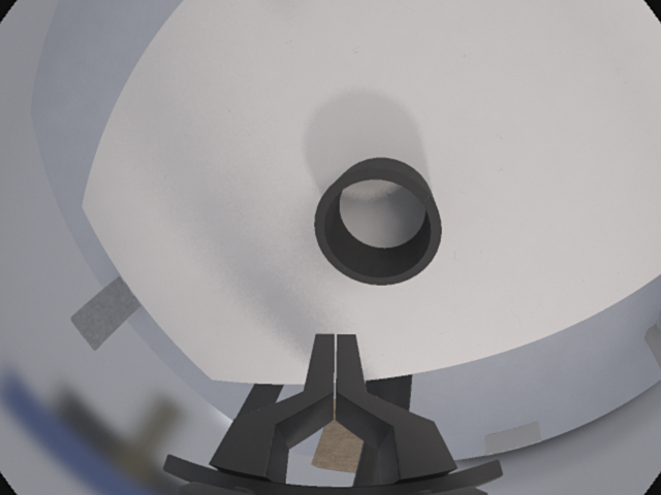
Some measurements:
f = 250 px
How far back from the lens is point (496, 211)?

18.1cm.

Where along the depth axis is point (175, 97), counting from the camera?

20.2cm.

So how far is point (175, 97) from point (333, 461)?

223.5cm.

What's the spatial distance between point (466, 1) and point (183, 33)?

27.2cm.

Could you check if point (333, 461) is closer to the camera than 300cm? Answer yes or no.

Yes.

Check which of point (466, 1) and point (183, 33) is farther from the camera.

Point (183, 33).

